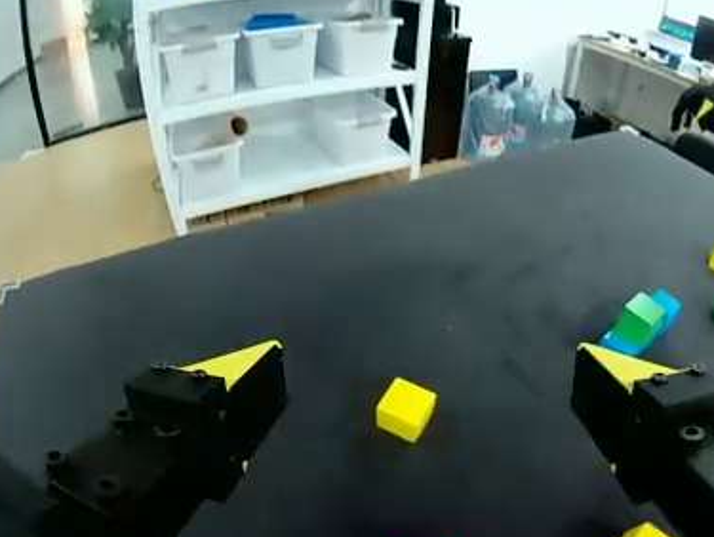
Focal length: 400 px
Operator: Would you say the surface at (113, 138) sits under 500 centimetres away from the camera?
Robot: Yes
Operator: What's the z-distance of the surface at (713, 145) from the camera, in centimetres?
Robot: Approximately 111.2 centimetres
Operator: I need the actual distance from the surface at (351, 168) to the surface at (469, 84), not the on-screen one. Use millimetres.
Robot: Approximately 1035 millimetres
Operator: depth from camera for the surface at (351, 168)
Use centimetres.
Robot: Approximately 170.8 centimetres
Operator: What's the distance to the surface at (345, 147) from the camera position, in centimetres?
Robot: Approximately 166.1 centimetres
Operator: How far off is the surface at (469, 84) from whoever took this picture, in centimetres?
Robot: Approximately 213.2 centimetres
